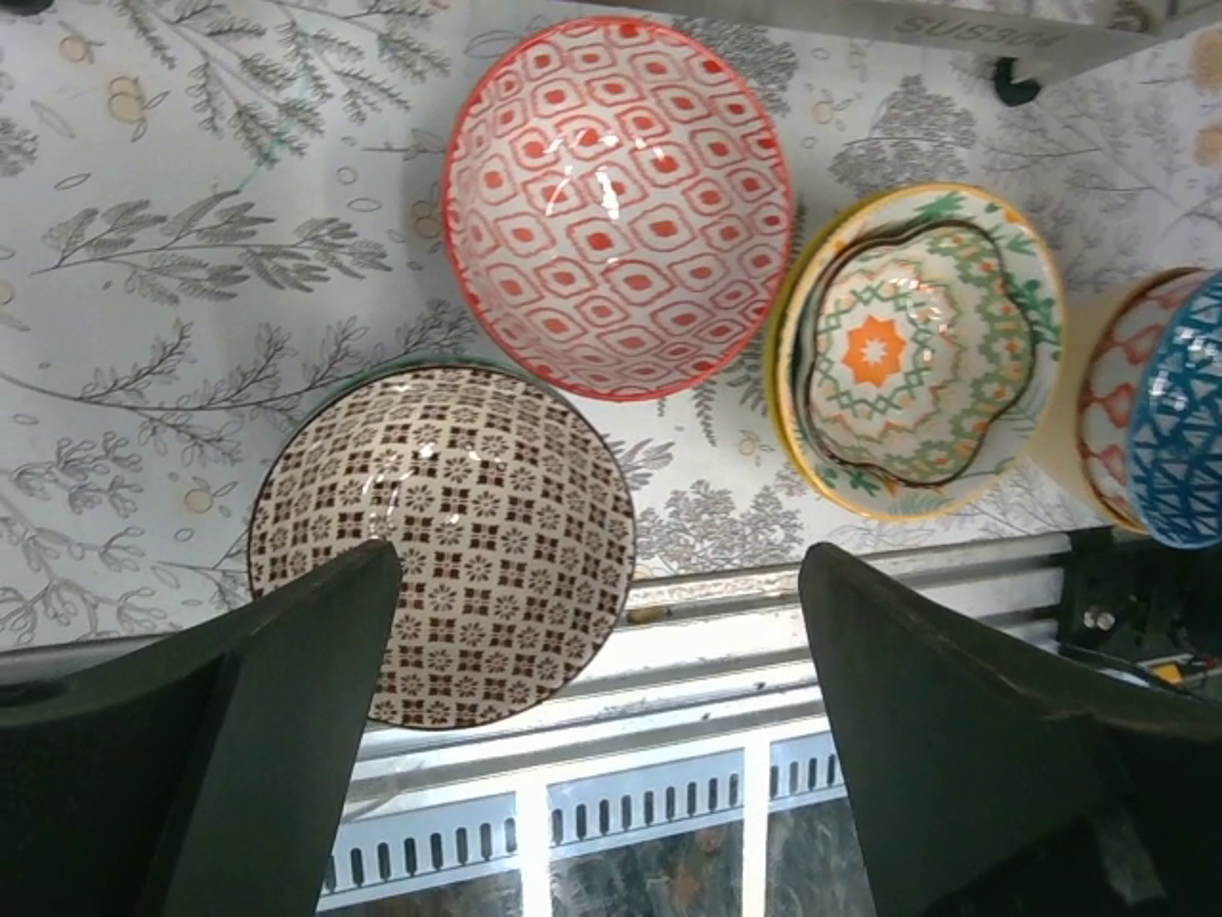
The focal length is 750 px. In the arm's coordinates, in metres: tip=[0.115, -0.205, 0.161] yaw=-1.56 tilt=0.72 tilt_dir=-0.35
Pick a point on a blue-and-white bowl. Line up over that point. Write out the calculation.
Blue-and-white bowl: at (1177, 405)
Where the gripper would land: (522, 476)
Gap right in the picture: about 0.242 m
Gap up in the picture: about 0.015 m
Picture right, in the arm's axes = (cos(yaw), sin(yaw)) = (cos(-1.56), sin(-1.56)) = (0.011, -1.000)
Picture up, in the arm's axes = (-sin(yaw), cos(yaw)) = (1.000, 0.011)
Move = gap right * picture right + gap up * picture up = 0.242 * (0.011, -1.000) + 0.015 * (1.000, 0.011) = (0.018, -0.242) m
Target = tip + move = (0.115, -0.205) + (0.018, -0.242) = (0.133, -0.447) m
Distance to move = sqrt(0.018^2 + (-0.242)^2) = 0.243 m
Lined up before the move (within 0.02 m)? 0.243 >= 0.02, so no
